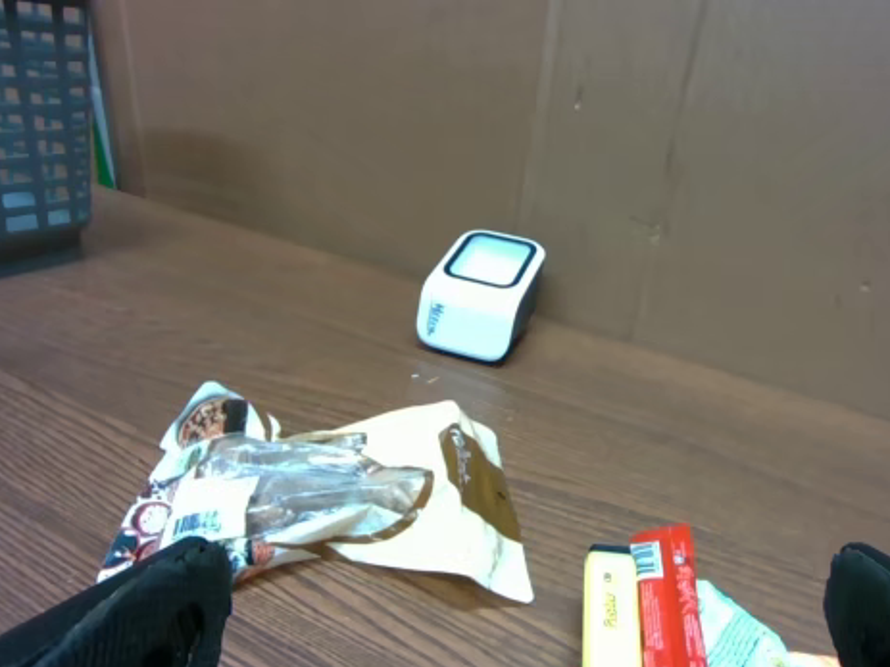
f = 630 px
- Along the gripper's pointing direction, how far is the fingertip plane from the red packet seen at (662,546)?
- Around 0.182m
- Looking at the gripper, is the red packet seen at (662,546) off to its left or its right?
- Right
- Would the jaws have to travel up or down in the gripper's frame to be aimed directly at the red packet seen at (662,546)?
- Down
